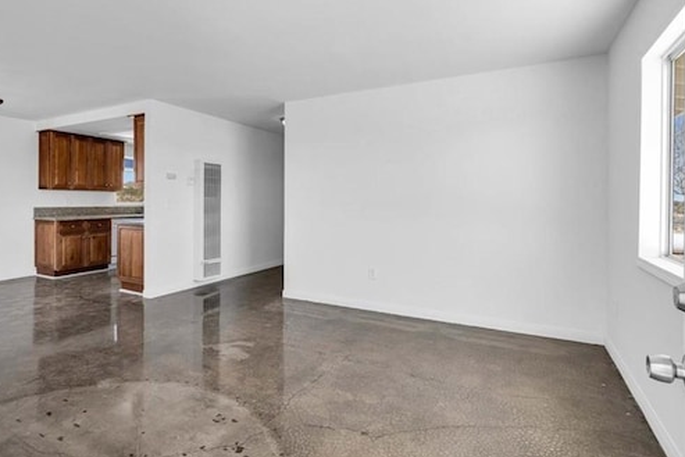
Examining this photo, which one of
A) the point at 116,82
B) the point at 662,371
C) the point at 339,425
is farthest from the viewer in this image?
the point at 116,82

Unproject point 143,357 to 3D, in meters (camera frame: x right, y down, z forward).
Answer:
(-1.54, 0.99, 3.12)

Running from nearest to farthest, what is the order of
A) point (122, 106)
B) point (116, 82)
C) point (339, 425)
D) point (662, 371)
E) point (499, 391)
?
point (662, 371)
point (339, 425)
point (499, 391)
point (116, 82)
point (122, 106)

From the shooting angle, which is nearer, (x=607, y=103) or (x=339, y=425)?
(x=339, y=425)

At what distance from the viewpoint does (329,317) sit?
14.1 ft

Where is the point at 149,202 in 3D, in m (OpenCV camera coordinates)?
(-2.35, -0.33, 4.81)

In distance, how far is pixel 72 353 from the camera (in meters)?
3.16

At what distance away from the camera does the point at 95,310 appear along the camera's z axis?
439 cm

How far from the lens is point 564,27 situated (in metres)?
2.88

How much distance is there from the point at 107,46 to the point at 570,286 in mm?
4374

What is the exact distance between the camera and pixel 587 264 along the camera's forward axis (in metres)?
3.62

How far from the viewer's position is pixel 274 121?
19.8 ft

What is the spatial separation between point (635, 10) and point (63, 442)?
161 inches

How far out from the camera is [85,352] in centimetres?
319

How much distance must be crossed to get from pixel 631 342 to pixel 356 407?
1827 mm

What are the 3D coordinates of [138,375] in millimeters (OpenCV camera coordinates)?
(-1420, 1013, 2806)

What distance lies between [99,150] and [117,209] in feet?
3.90

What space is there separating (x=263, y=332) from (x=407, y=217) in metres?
1.87

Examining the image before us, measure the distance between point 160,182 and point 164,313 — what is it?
1.62m

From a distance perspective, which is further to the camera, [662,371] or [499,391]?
[499,391]

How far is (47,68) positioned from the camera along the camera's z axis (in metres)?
3.58

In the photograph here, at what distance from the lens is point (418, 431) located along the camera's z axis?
2.24 metres
